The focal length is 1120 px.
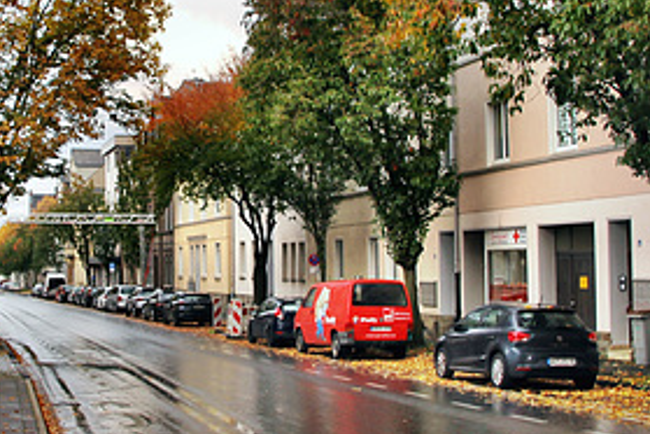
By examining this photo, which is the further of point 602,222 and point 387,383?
point 602,222

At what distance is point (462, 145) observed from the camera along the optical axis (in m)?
33.3

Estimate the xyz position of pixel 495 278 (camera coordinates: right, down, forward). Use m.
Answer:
(4.61, 1.68, 31.67)

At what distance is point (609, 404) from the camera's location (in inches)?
685

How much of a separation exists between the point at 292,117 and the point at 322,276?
33.1 ft

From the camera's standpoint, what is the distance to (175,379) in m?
21.8

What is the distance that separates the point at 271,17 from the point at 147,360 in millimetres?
9828

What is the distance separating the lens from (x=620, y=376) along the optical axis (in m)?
21.4

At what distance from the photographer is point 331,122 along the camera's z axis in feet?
97.2

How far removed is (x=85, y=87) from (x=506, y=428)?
19043 mm

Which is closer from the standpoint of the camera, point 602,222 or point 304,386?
point 304,386

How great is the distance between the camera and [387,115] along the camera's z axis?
28365 millimetres

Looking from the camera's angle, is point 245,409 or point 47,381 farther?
point 47,381

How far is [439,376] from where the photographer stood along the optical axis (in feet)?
73.9

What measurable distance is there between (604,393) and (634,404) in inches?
68.3

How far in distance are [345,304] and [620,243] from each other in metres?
6.45

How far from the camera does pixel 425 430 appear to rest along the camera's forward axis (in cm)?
1409

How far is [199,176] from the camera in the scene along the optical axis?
42175mm

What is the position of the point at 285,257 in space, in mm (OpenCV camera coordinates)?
(-1780, 1787, 49540)

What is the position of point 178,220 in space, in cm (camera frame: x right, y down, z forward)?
(-922, 22, 6987)

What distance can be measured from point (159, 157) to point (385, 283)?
17.2 m

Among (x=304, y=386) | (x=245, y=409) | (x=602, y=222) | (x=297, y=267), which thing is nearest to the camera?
(x=245, y=409)

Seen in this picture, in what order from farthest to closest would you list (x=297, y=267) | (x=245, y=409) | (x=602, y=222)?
(x=297, y=267) > (x=602, y=222) > (x=245, y=409)
